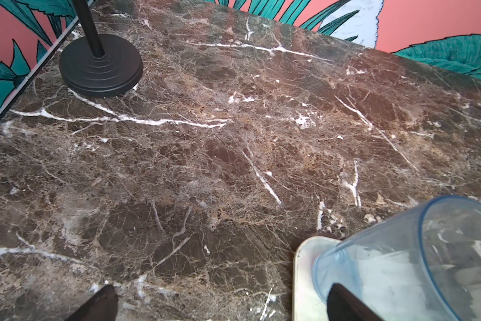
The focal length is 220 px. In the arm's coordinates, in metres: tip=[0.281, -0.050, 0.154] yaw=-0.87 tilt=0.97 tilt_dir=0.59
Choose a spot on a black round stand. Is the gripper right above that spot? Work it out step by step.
Black round stand: at (100, 64)
Where the gripper would land: (195, 298)
Error right in the picture ≈ -0.151 m
Error up in the picture ≈ 0.275 m
Picture right, in the arm's axes = (cos(yaw), sin(yaw)) = (cos(-0.87), sin(-0.87)) = (0.645, -0.764)
Picture up, in the arm's axes = (-sin(yaw), cos(yaw)) = (0.764, 0.645)
Move = error right × picture right + error up × picture up = -0.151 × (0.645, -0.764) + 0.275 × (0.764, 0.645) = (0.113, 0.293) m
New position = tip + move = (0.281, -0.050) + (0.113, 0.293) = (0.394, 0.243) m
Length of the move = √(0.113² + 0.293²) = 0.314 m
Lined up (within 0.02 m)? 0.314 ≥ 0.02, so no
